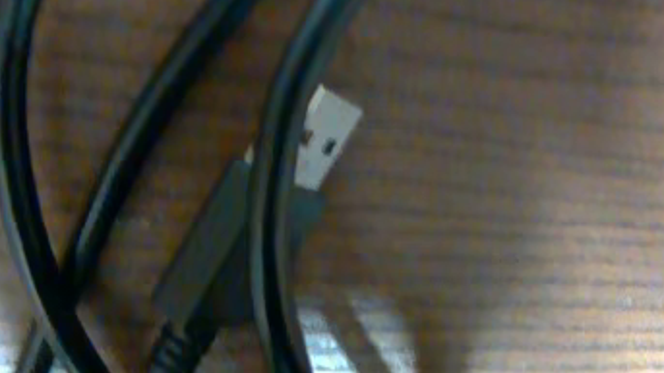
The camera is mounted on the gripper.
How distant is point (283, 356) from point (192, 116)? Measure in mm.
That's roughly 33 millimeters.
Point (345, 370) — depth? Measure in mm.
Point (345, 370) sits about 96 millimeters away.
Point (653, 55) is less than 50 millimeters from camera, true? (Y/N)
N
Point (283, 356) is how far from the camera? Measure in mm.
It's 81 millimeters away.
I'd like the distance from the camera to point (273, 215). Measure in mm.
The camera is 77 millimeters from point (273, 215).
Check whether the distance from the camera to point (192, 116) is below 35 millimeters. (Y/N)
N
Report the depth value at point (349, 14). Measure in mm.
Looks like 74 millimeters.
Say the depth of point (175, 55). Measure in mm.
Point (175, 55) sits about 78 millimeters away.
